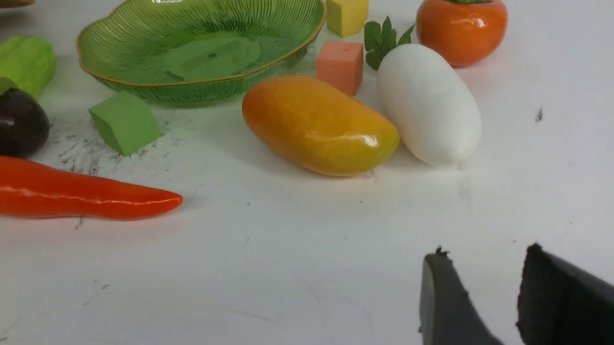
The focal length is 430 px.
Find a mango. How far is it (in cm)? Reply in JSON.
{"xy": [319, 124], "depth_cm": 28.8}
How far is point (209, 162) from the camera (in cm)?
34.2
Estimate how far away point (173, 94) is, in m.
0.375
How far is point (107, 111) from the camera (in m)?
0.346
